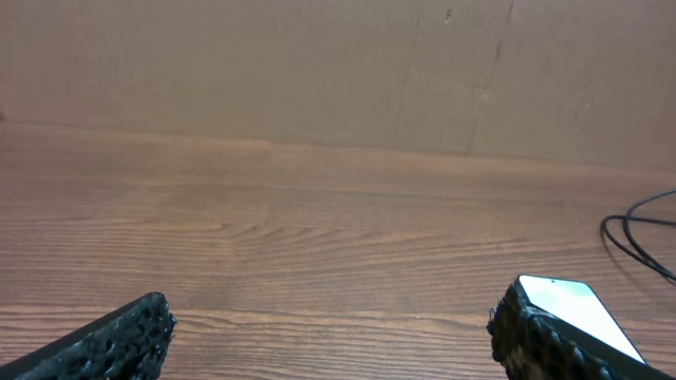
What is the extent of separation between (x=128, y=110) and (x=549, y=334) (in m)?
0.673

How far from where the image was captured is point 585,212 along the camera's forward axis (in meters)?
0.501

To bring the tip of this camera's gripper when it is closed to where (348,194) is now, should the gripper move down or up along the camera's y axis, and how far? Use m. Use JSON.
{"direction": "up", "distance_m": 0.028}

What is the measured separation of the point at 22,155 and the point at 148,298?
1.872ft

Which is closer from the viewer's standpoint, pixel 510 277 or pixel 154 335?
pixel 154 335

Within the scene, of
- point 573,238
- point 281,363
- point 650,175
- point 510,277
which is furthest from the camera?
point 650,175

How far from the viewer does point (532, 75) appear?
589 mm

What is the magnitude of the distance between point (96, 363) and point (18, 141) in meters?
0.642

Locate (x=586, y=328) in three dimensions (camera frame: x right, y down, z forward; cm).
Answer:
(22.0, 12.3, 30.1)

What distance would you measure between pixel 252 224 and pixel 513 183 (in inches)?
16.75

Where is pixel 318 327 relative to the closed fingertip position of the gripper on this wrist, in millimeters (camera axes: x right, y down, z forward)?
(-16, 81, 192)

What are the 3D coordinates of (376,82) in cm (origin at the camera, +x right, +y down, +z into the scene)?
(6.4, -18.3, 58.2)

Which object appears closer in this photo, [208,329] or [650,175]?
[208,329]

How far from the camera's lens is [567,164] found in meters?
0.656

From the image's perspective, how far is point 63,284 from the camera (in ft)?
0.979

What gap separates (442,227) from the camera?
1.416 ft

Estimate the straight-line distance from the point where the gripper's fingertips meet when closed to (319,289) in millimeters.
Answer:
237

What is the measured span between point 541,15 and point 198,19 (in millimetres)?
541

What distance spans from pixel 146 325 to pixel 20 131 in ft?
2.208

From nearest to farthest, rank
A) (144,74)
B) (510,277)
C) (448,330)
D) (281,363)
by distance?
(281,363), (448,330), (510,277), (144,74)

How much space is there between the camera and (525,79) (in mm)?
592

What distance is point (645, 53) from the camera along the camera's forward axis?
0.578m

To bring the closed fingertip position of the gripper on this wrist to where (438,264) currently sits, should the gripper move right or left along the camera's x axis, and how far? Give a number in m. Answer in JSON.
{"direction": "right", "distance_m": 0.109}

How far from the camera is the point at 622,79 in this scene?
599 mm

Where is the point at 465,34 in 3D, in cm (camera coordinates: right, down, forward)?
(20.5, -25.3, 55.2)

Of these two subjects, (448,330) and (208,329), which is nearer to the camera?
(208,329)

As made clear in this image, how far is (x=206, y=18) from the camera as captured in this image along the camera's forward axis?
0.523 meters
